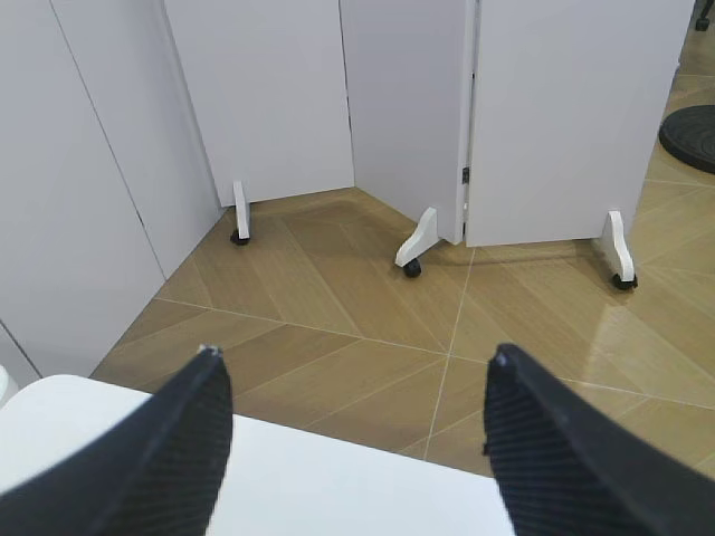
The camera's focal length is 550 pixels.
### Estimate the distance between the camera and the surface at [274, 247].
Roughly 1.52 metres

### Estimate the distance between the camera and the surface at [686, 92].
Roughly 2.24 metres

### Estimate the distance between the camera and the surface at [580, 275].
Roughly 1.35 metres

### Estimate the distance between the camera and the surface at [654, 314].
Roughly 1.23 metres

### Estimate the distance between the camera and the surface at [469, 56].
Roughly 1.07 metres

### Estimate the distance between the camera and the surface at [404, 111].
Roughly 1.28 metres

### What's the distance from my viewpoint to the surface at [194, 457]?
Roughly 0.10 metres

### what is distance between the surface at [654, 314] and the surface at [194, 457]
Roughly 1.33 metres

